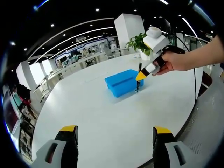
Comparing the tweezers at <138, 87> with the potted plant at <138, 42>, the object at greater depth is the potted plant.
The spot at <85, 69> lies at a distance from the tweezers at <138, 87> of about 80.3 cm.
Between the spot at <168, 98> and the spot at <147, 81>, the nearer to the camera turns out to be the spot at <168, 98>.
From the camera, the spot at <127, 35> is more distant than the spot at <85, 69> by 141.1 cm.
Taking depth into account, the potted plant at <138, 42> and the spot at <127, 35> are 241.8 cm apart.
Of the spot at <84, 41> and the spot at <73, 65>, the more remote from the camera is the spot at <84, 41>.
